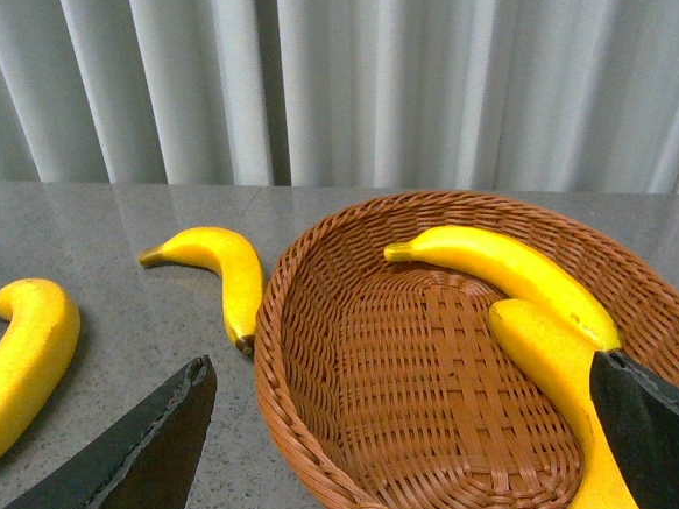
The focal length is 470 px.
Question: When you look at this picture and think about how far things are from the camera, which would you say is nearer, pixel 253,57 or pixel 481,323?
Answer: pixel 481,323

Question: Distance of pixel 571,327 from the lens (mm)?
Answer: 293 mm

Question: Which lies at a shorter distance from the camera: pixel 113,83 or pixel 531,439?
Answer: pixel 531,439

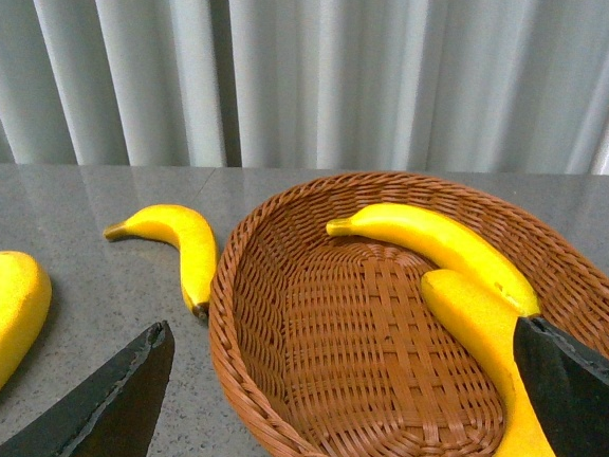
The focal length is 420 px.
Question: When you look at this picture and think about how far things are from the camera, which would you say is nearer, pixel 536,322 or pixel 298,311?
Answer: pixel 536,322

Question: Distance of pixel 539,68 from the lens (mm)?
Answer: 577 mm

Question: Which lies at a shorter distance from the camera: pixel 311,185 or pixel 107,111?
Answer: pixel 311,185

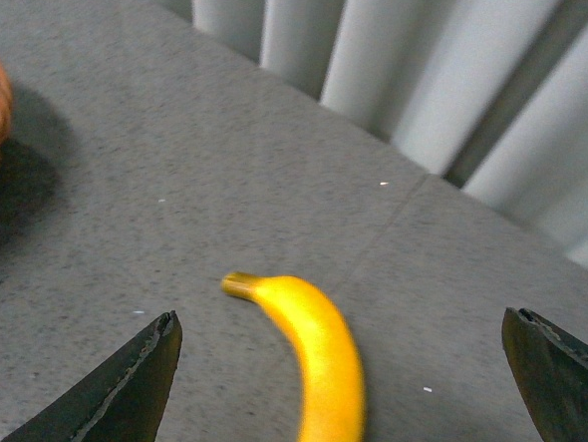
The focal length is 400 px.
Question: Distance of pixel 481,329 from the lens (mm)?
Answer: 301 mm

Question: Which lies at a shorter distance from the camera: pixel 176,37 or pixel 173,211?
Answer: pixel 173,211

